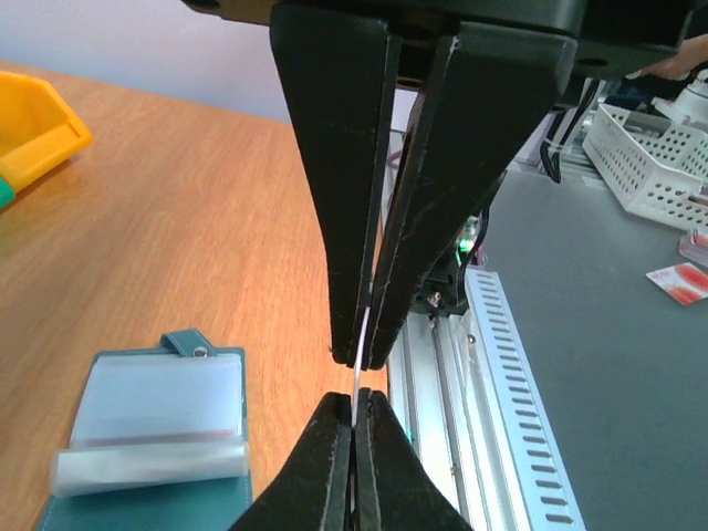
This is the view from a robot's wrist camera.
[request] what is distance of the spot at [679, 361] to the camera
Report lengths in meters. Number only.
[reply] 0.428
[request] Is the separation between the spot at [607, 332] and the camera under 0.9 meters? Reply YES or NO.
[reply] YES
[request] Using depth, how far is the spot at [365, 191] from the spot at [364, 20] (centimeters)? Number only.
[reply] 2.9
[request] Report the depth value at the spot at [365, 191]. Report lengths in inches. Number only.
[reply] 3.2
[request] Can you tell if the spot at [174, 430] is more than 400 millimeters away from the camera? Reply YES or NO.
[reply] NO
